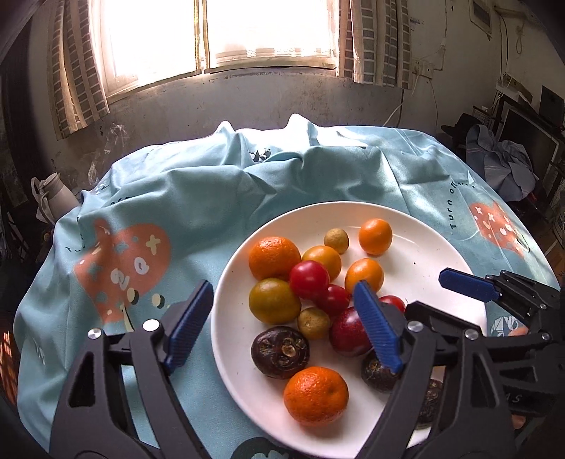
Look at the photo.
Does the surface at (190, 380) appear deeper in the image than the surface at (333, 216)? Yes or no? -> no
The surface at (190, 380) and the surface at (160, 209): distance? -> 0.177 m
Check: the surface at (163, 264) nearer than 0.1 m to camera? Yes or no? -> no
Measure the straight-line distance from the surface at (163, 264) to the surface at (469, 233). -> 0.409 m
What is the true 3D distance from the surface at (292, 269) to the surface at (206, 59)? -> 0.855 m
